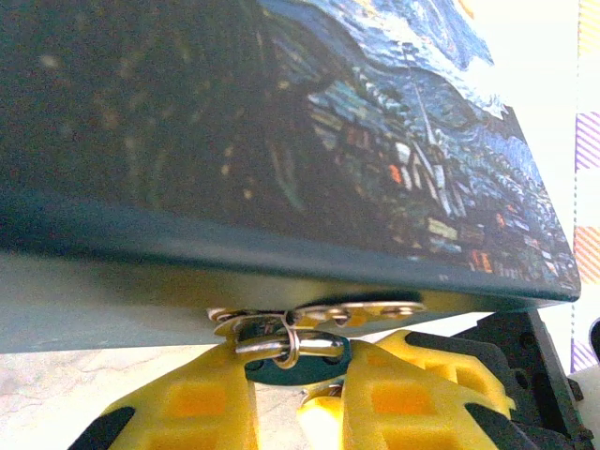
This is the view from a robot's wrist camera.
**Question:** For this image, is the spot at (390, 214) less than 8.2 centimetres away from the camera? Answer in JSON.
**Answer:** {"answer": true}

